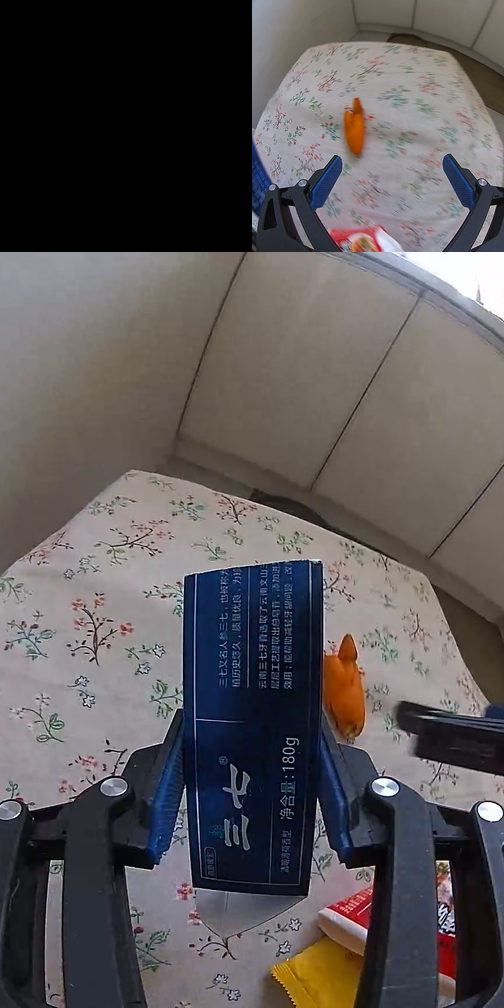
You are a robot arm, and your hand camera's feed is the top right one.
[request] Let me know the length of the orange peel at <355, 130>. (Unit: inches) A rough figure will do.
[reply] 3
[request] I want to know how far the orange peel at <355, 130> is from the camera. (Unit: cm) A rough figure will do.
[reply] 18
